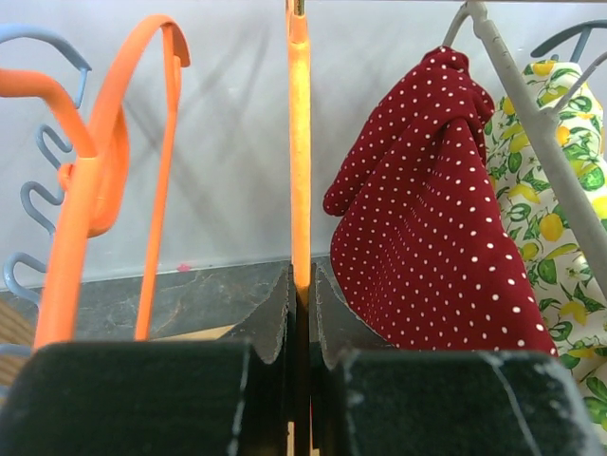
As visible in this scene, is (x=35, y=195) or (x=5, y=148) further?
(x=35, y=195)

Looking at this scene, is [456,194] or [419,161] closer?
[456,194]

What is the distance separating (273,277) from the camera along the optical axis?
659 mm

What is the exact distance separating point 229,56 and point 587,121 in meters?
0.34

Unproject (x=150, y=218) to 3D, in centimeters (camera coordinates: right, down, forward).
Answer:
(-23.3, -1.7, 54.4)

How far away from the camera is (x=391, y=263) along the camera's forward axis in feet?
1.05

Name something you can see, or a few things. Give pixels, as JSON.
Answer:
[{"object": "hanger", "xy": [300, 142]}]

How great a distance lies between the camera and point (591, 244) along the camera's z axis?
152 millimetres

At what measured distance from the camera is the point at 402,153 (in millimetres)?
314

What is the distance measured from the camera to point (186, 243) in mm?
608

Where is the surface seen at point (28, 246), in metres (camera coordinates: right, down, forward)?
(-0.412, 0.025, 0.541)

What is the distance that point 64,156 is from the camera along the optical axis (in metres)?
0.43

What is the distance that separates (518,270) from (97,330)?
0.59m

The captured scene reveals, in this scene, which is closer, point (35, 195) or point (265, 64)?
point (265, 64)

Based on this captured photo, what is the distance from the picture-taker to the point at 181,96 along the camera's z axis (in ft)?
1.30

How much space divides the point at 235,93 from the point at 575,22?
1.295ft

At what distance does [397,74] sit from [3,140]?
44.4 cm

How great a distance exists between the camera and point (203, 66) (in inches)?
14.80
